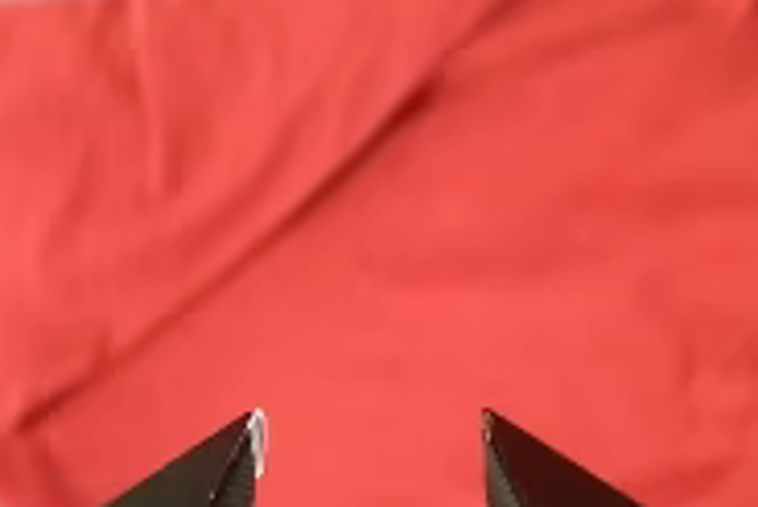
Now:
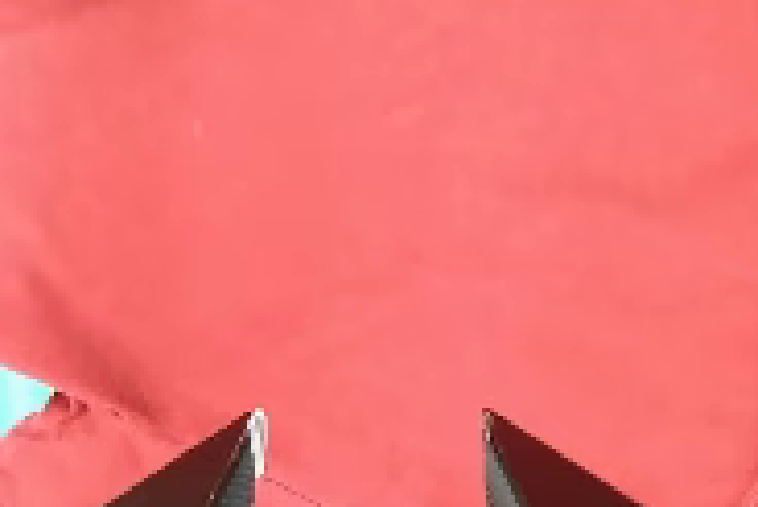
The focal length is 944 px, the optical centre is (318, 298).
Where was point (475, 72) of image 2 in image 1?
[444, 356]
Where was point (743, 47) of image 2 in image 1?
[670, 386]
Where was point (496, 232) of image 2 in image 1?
[451, 493]
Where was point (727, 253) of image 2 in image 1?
out of view
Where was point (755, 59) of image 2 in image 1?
[679, 398]
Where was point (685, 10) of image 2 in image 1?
[625, 344]
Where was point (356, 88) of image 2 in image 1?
[340, 346]
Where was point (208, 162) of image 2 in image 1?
[206, 380]
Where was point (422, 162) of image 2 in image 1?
[392, 421]
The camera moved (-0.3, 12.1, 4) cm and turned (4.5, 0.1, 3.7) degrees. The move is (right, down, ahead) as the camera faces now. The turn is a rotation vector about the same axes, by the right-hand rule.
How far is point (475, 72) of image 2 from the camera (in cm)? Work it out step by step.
Match in image 1: (444, 356)
Lens distortion: small
Without the rotation = (444, 356) rotated by (-4.5, -0.1, -3.7) degrees = (449, 423)
Disparity in y = 423 − 72 = 351 px
Pixels from centre = 423 − 298 = 125 px
Depth = (focal length × move down − pixels from centre × move ahead) / disparity = (944 × 12.1 − 125 × 4) / 351 = (11422.4 − 500) / 351 = 10922.4 / 351 = 31.1 cm
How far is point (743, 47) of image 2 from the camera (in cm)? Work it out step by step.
Match in image 1: (670, 386)
Lens distortion: small
Without the rotation = (670, 386) rotated by (-4.5, -0.1, -3.7) degrees = (679, 438)
Disparity in y = 438 − 47 = 391 px
Pixels from centre = 438 − 298 = 140 px
Depth = (focal length × move down − pixels from centre × move ahead) / disparity = (944 × 12.1 − 140 × 4) / 391 = (11422.4 − 560) / 391 = 10862.4 / 391 = 27.8 cm
